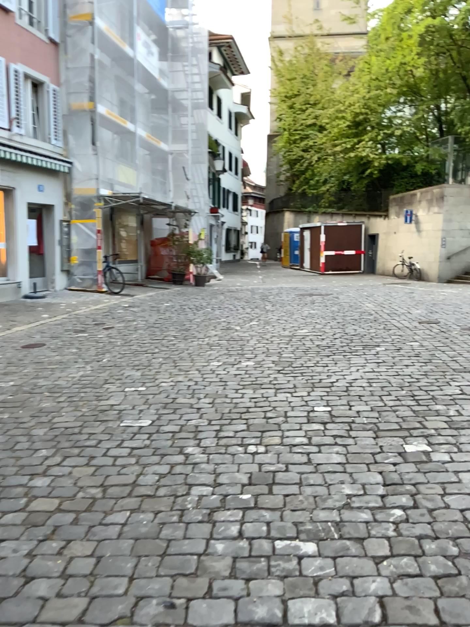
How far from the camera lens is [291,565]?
210cm

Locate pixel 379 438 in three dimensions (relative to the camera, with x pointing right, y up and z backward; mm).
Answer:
(922, -814, -3332)

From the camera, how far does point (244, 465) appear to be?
3041 millimetres

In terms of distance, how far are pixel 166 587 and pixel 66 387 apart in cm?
312

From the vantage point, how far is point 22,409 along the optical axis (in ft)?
13.9

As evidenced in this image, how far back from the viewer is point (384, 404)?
157 inches

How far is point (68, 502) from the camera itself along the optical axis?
2709 millimetres

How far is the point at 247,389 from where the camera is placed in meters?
4.59

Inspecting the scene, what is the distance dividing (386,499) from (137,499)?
4.17 feet

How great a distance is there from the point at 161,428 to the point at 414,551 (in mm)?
2005

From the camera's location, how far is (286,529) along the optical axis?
7.75 feet

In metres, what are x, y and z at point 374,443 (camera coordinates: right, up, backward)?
(0.87, -0.83, -3.26)

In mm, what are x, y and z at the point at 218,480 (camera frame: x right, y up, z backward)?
(-100, -931, -2867)

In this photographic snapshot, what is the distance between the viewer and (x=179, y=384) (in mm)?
4816

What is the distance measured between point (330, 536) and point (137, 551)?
85cm

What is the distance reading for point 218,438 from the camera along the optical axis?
11.4 ft

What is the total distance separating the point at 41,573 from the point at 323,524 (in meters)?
1.23
